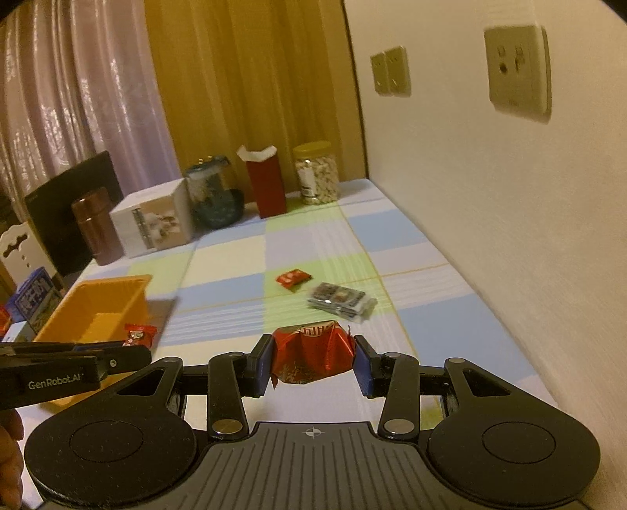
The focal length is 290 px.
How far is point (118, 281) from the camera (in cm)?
44.4
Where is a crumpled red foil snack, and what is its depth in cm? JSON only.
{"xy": [312, 353], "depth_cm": 13.2}
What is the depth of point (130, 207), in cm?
58.8
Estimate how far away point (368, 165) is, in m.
0.778
